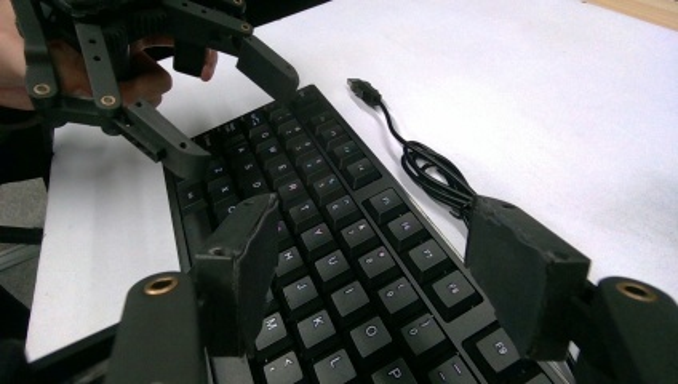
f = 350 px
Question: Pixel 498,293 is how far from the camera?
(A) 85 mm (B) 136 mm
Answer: (A)

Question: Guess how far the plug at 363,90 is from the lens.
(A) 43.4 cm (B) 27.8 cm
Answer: (B)

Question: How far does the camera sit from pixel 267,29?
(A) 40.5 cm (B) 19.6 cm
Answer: (A)

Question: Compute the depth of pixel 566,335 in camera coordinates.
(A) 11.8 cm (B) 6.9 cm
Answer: (B)

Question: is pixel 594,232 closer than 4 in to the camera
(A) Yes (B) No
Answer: (B)

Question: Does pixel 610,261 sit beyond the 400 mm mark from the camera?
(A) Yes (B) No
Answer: (B)

